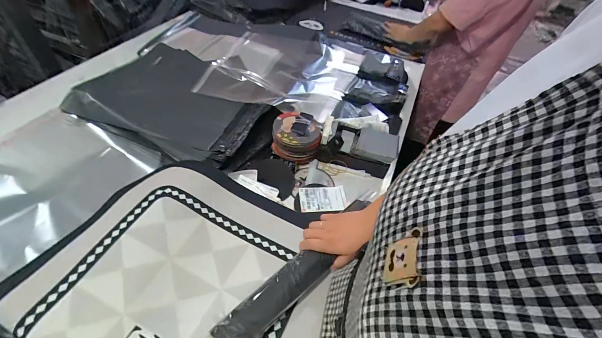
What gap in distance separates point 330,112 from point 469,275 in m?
0.918

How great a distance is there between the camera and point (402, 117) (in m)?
1.088

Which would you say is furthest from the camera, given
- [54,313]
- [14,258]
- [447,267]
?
[14,258]

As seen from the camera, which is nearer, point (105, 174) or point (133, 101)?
point (105, 174)

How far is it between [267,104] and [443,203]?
0.788 m

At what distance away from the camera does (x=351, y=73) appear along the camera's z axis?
1.170m

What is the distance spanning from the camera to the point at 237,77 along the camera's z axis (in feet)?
3.554

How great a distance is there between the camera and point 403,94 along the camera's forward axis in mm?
1133

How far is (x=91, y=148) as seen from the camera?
0.829 m

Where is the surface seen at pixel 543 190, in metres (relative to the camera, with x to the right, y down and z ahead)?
(0.145, 0.013, 0.172)

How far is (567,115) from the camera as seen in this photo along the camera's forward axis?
0.187 m

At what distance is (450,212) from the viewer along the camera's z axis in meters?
0.211

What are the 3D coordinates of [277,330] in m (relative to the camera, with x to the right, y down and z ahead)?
(-0.041, 0.289, 0.512)

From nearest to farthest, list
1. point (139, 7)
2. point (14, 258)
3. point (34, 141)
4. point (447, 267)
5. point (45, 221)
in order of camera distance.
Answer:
point (447, 267)
point (14, 258)
point (45, 221)
point (34, 141)
point (139, 7)

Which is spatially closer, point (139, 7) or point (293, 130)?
point (293, 130)

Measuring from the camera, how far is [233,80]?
3.472ft

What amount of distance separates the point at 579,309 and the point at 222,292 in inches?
20.56

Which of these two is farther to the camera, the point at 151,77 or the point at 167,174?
the point at 151,77

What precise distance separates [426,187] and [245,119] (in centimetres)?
76.4

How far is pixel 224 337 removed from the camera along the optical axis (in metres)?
0.456

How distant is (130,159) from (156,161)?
3.19 inches

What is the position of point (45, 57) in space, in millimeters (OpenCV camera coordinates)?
(-1318, -577, 1484)

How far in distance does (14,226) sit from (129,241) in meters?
0.308
